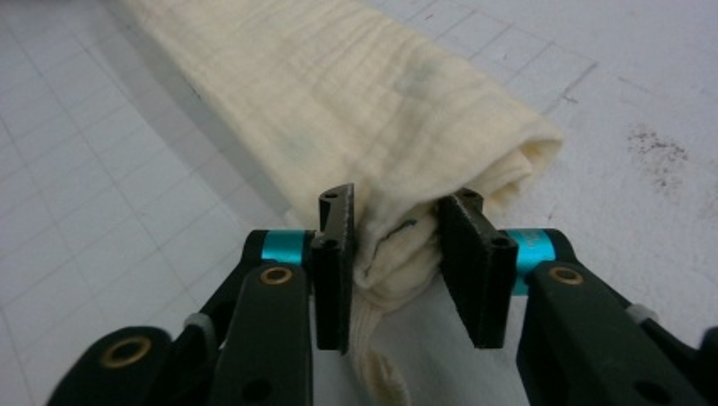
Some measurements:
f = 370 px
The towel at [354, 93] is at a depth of 113mm.
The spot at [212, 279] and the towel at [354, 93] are 73mm apart.
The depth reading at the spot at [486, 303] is 70mm.
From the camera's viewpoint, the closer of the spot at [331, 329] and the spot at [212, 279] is the spot at [331, 329].
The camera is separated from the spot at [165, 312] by 111mm.
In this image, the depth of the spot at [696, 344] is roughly 90mm.
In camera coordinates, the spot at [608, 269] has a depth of 102mm.
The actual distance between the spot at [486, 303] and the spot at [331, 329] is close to 30mm.
